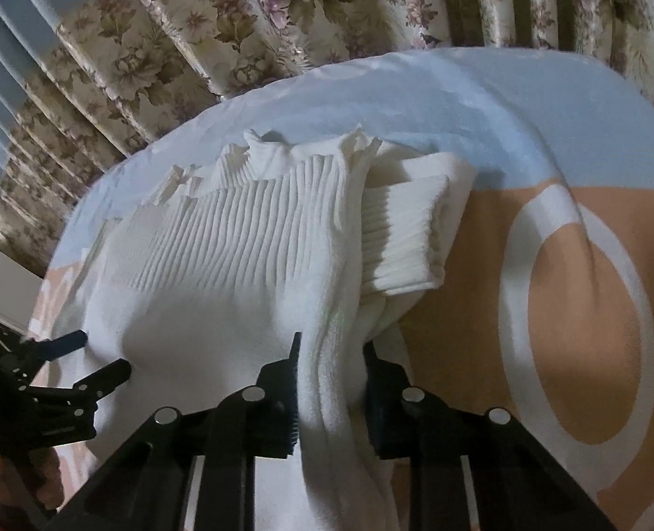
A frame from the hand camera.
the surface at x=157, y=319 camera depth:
16 centimetres
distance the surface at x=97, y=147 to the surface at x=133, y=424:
83 centimetres
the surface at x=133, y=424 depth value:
15 centimetres
